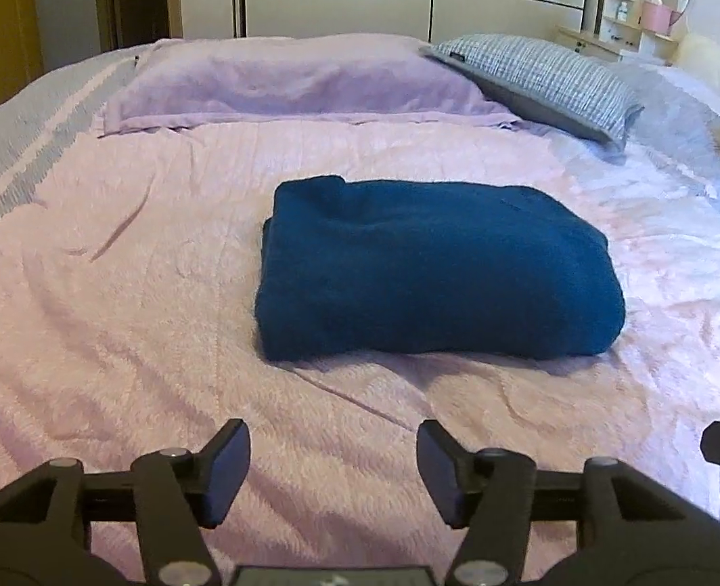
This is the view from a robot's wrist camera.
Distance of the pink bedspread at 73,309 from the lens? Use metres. 0.360m.
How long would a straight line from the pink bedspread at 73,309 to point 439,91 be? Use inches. 28.4in.
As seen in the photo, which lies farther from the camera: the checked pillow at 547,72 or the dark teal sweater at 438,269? The checked pillow.
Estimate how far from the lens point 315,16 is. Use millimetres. 1996mm.
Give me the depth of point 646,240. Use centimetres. 54.4cm.
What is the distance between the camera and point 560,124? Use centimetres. 81.7cm.
